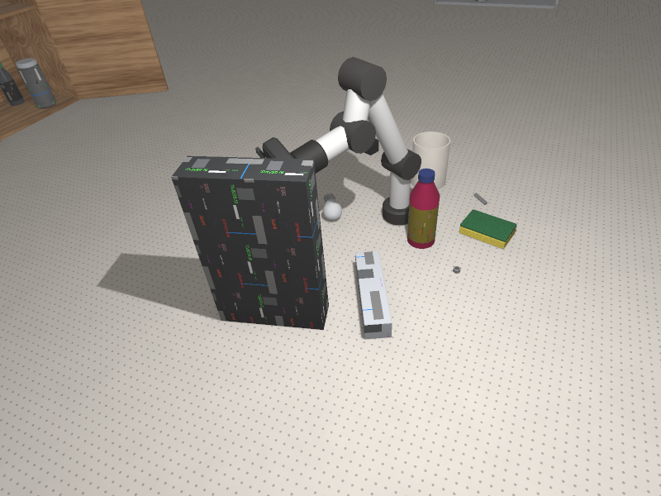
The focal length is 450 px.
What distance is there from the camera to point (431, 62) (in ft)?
5.528

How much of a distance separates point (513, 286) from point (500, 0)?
195.4 cm

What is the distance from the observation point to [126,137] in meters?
1.382

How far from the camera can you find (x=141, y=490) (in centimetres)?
59.6

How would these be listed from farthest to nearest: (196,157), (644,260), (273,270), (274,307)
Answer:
1. (644,260)
2. (274,307)
3. (273,270)
4. (196,157)

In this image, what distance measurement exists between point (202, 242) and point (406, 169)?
0.421 meters

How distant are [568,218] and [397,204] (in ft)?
1.184

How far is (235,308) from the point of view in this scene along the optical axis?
77.6cm

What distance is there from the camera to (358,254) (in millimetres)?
859

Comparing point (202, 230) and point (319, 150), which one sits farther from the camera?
point (319, 150)

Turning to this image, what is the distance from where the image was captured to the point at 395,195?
94.2 centimetres

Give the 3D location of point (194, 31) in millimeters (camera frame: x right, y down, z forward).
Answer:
(-663, -1058, 2207)

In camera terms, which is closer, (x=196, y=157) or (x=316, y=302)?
(x=196, y=157)

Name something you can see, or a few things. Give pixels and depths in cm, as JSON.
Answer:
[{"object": "box", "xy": [373, 296], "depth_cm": 77.6}, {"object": "bottle", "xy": [423, 211], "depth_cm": 85.3}, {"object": "mug", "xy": [432, 155], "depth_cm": 100.4}, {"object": "sponge", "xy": [487, 228], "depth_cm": 91.1}]

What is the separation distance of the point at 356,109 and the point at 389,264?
30.6 cm

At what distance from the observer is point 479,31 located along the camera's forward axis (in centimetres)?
192.2

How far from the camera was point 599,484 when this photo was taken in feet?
1.856

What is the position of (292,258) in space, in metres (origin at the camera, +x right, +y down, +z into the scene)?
(-0.056, 0.015, 0.673)
